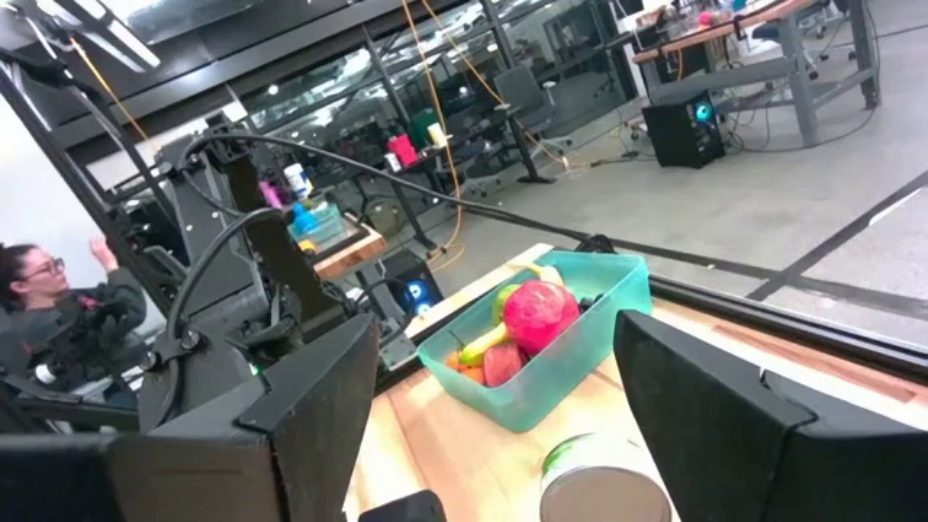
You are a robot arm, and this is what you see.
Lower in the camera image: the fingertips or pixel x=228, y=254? the fingertips
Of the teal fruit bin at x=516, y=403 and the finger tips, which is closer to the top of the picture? the finger tips
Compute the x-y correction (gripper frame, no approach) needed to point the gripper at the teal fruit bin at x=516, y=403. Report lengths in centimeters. right 4 cm, then down 24 cm
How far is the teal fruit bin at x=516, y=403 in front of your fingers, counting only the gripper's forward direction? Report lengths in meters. 0.29 m
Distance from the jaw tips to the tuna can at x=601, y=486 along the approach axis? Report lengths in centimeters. 14 cm
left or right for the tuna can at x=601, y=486 right
